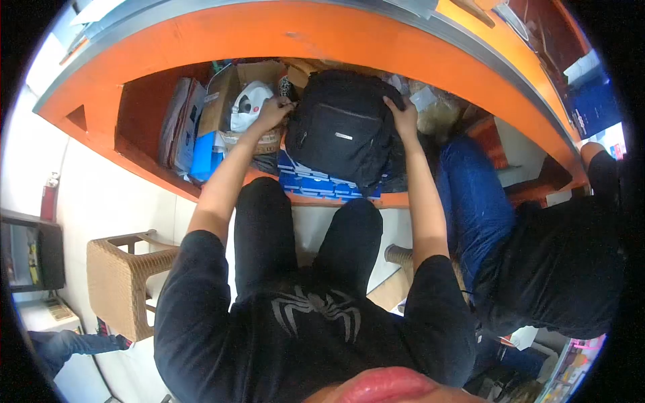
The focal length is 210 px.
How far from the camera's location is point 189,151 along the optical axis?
0.59 m

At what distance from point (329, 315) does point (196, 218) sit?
25.9 centimetres

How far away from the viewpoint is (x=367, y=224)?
2.390 ft

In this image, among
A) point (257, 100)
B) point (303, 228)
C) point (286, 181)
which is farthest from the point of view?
point (303, 228)

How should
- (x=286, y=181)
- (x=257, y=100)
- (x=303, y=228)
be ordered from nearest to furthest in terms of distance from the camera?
1. (x=257, y=100)
2. (x=286, y=181)
3. (x=303, y=228)

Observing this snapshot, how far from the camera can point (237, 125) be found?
59.2 cm

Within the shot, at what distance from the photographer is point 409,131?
0.40 meters

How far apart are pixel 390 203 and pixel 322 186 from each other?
293mm

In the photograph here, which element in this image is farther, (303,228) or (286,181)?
(303,228)

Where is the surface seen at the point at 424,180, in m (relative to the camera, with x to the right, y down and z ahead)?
(0.219, -0.050, 0.377)

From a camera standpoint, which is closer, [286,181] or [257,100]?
[257,100]

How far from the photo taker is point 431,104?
2.514 feet

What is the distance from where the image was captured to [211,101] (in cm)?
58.1

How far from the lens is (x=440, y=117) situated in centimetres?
79.7

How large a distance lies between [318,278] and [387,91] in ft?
1.75

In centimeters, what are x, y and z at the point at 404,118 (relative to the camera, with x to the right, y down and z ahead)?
(19.6, -19.3, 40.1)

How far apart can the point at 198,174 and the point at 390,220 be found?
87.2 cm

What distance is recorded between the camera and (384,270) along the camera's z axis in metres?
0.94

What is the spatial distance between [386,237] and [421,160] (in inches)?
25.84

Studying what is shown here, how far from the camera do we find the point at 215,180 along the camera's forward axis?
0.34 metres

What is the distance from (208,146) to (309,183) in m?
0.38

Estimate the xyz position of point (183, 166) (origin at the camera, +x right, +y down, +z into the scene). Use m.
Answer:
(-0.427, -0.126, 0.558)
